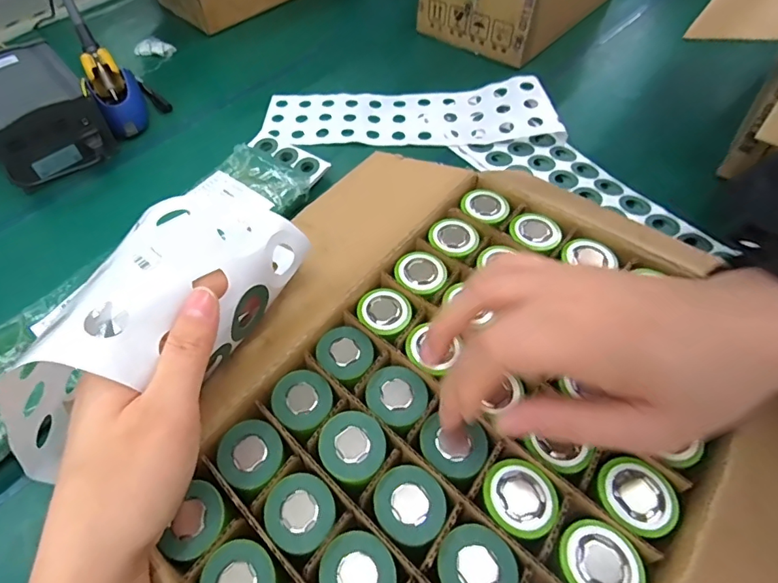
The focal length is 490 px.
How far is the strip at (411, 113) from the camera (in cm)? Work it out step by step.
Endpoints: (259, 130), (553, 105)
Physical span ≈ 39.9 cm
Span in pixels = √((553 − 259)² + (130 − 105)²) = 295 px
Distance from the camera = focal length × physical span ÷ span in pixels = 490 × 39.9 ÷ 295 = 66.3 cm
